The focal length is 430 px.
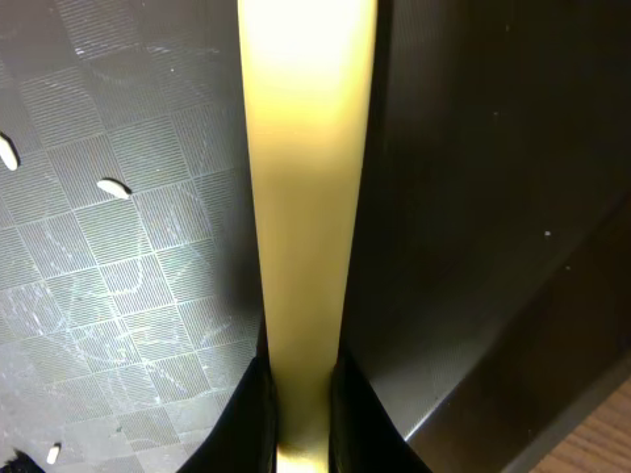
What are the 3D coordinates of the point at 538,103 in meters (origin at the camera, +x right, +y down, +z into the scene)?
(0.040, -0.024, 0.079)

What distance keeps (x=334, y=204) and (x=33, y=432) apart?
3.68 inches

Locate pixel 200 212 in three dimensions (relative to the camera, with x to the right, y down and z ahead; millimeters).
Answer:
(-23, -5, 82)

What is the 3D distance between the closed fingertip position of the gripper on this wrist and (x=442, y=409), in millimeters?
36

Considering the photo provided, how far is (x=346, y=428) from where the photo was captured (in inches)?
2.49

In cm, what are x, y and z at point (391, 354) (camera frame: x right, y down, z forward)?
(1.7, 2.6, 9.6)

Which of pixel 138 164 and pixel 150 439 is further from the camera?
pixel 150 439

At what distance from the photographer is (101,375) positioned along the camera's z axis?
9.4 cm

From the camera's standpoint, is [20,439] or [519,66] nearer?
[519,66]

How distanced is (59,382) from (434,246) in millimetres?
89

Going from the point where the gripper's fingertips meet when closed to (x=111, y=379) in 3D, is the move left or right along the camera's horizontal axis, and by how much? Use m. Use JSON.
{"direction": "left", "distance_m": 0.041}

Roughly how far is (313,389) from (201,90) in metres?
0.062

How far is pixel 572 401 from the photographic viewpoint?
0.088 m

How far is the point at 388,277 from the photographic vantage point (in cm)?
8.9

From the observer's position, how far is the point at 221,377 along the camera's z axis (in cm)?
9.6

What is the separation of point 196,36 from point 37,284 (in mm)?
60

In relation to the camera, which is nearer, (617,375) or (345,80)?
(345,80)

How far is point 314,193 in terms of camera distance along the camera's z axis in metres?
0.070

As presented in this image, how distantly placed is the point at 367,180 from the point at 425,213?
0.044 ft

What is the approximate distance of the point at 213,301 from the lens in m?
0.089

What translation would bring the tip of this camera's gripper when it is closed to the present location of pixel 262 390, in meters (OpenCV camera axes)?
(-0.004, -0.007, -0.020)

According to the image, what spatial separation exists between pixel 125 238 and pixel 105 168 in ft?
0.047

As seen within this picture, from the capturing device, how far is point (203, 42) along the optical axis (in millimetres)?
72

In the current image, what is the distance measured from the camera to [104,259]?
0.085m
